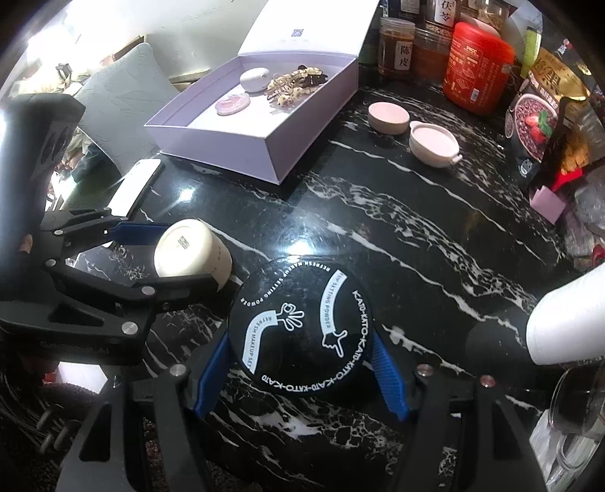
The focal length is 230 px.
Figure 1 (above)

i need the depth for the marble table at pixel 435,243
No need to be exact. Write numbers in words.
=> eighteen centimetres
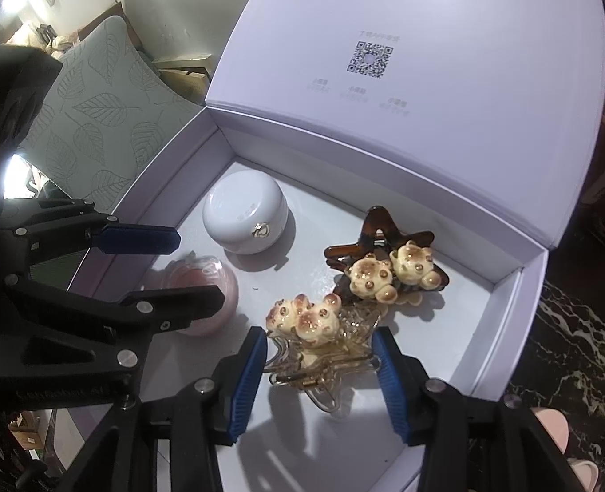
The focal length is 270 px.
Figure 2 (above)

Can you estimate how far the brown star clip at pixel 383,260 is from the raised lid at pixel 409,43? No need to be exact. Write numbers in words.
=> ten centimetres
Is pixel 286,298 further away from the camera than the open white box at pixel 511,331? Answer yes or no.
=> yes
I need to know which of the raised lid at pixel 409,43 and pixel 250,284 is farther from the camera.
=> pixel 250,284
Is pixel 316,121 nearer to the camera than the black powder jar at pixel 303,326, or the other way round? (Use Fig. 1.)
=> the black powder jar at pixel 303,326
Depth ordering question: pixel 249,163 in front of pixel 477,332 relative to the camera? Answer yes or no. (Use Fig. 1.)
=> no
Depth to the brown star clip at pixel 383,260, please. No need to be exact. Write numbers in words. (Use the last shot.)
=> eleven centimetres
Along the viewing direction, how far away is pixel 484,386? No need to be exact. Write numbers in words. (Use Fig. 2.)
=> eight centimetres
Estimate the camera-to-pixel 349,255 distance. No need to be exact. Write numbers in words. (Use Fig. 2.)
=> twelve centimetres
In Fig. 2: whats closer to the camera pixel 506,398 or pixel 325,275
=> pixel 506,398
